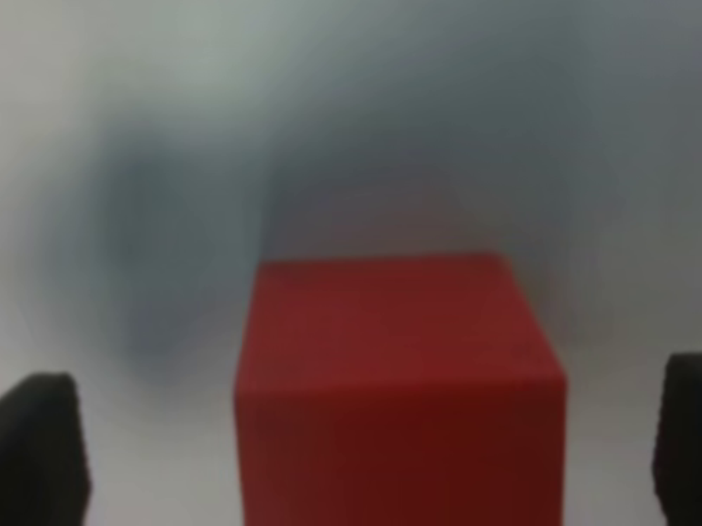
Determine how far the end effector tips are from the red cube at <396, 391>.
0.7 inches
